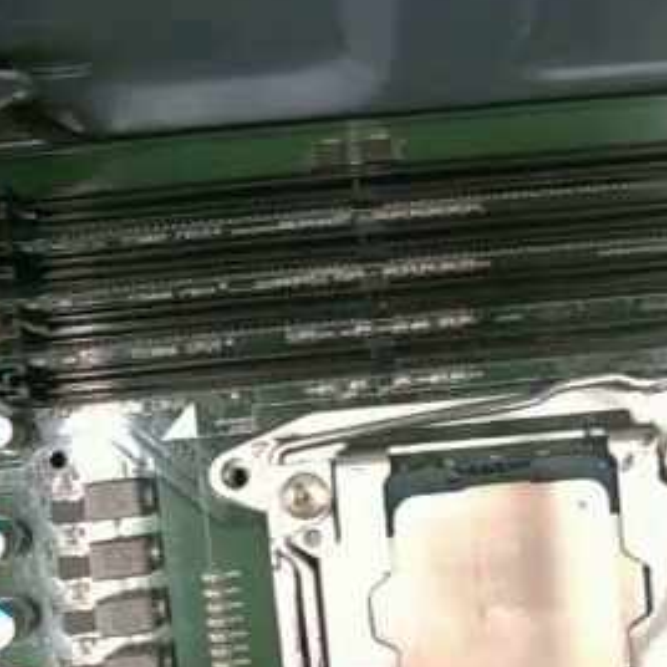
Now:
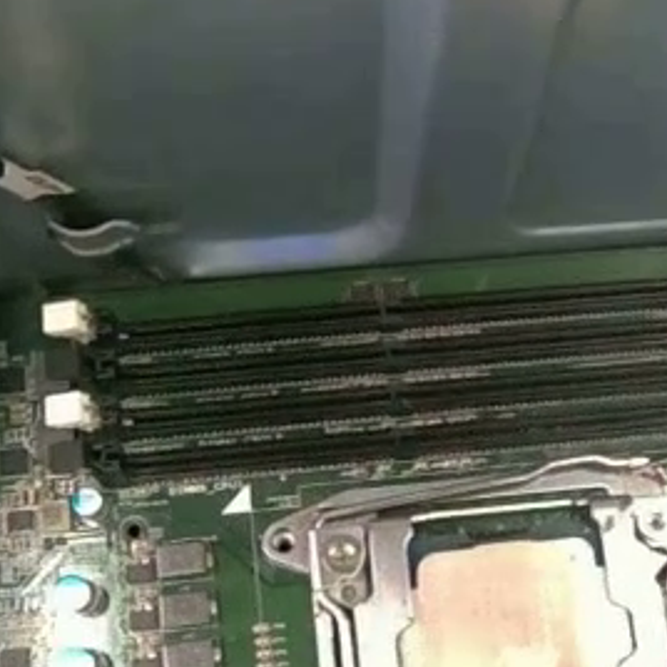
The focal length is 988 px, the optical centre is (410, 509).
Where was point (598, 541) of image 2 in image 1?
[614, 481]
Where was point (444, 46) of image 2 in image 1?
out of view
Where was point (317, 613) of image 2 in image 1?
[276, 563]
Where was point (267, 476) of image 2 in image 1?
[216, 394]
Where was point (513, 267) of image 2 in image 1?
[526, 119]
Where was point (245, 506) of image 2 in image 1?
[189, 431]
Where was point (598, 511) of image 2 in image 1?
[616, 444]
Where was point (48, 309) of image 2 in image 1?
out of view
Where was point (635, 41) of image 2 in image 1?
out of view
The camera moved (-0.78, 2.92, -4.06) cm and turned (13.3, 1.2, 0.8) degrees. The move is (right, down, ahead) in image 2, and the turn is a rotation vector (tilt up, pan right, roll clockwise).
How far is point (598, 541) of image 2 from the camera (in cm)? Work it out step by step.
Same point in image 1: (614, 481)
Lens distortion: small
Corrected for the turn = (614, 481) rotated by (-13.3, -1.2, -0.8) degrees = (598, 710)
Parallax in y = 710 - 541 = 169 px
Pixels from centre = 710 - 509 = 201 px
Depth = (focal length · move down - pixels from centre · move ahead) / parallax = (988 · 2.92 - 201 · (-4.06)) / 169 = (2884.96 - (-816.06)) / 169 = 3701.02 / 169 = 21.9 cm
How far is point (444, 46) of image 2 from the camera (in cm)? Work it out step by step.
Same point in image 1: out of view, so can't triangulate
Depth by eye ≈ 16.3 cm
